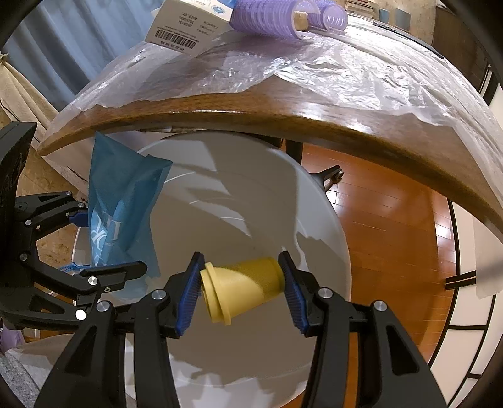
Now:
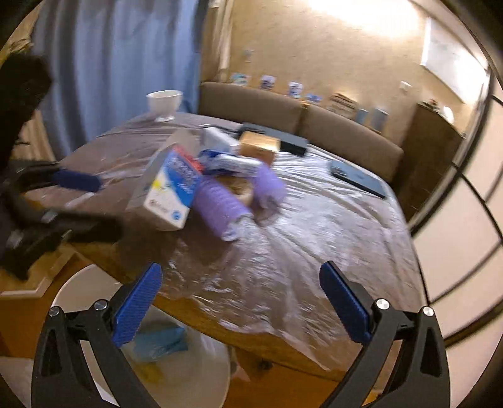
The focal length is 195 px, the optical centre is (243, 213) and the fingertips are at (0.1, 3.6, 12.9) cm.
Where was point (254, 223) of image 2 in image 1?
[324, 36]
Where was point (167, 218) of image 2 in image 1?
[207, 10]
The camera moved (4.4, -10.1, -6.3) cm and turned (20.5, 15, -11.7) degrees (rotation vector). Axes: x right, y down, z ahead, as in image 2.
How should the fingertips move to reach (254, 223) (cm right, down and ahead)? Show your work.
Match in image 1: (324, 36)
Lens distortion: too large to triangulate
Depth ~ 22.5 cm
Right of the camera = (x - centre x) * depth / focal length = (254 - 243) * 22.5 / 195 = 1.3 cm
Down from the camera = (y - centre y) * depth / focal length = (223 - 213) * 22.5 / 195 = 1.2 cm
Offset = (right, down, depth) - fingertips = (1.3, 1.2, 22.5) - (0.1, 3.6, 12.9) = (1.2, -2.4, 9.6) cm
Would closing now pinch that exact spot? no
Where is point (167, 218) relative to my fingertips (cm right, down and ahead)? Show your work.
Match in image 1: (207, 10)
Lens distortion: too large to triangulate
Depth ~ 15.5 cm
Right of the camera ~ -6.4 cm
Down from the camera ~ 0.5 cm
Offset = (right, down, depth) - fingertips = (-6.4, 0.5, 15.5) - (0.1, 3.6, 12.9) = (-6.5, -3.1, 2.6) cm
Would closing now pinch that exact spot? no
